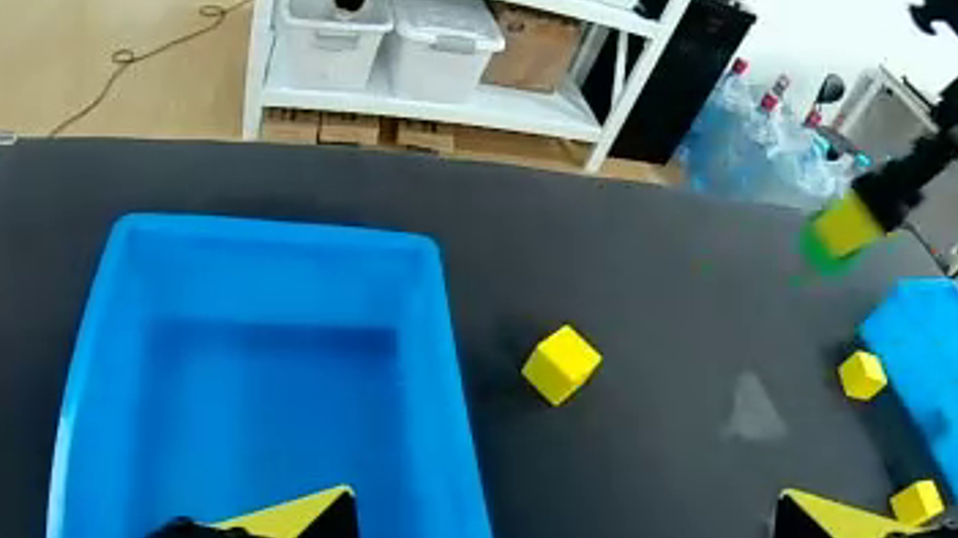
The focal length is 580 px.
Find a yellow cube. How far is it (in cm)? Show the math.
Position in the image: (566, 359)
Edge pixels: (536, 389), (586, 338)
Apparent size = √((586 − 536)² + (389 − 338)²) = 71 px
Real size ≈ 4.2 cm
Distance = focal length × real size / apparent size = 580 × 4.2 / 71 = 34.3 cm
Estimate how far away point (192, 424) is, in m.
0.237
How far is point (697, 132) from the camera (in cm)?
203.2
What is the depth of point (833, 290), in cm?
58.2
